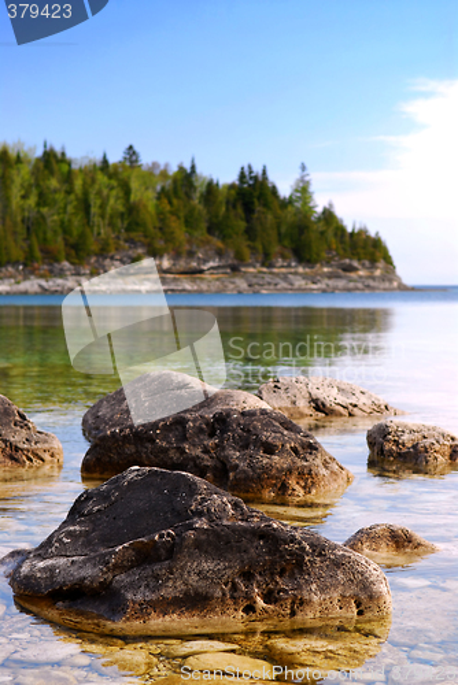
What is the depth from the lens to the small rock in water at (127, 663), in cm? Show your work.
Edge pixels: (103, 660), (157, 663)
Actual span across the view ≈ 29.5 cm
Span in the image = sqrt((157 - 103)^2 + (663 - 660)^2) = 54 px
Focal length ≈ 700 px
Depth = focal length * actual span / span in the image = 700 * 29.5 / 54 = 382.4 cm
